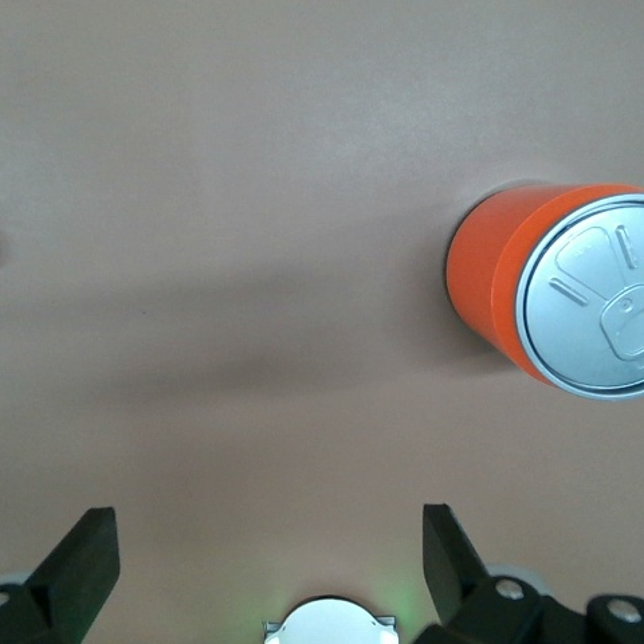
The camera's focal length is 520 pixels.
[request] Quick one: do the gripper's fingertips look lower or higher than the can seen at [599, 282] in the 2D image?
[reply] In the 2D image, the gripper's fingertips appear lower than the can seen at [599, 282].
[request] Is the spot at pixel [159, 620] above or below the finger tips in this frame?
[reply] In the frame, the spot at pixel [159, 620] is below the finger tips.
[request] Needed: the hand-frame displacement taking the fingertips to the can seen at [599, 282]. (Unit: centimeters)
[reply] Travel 23.8 cm right, 6.4 cm up and 23.8 cm forward.
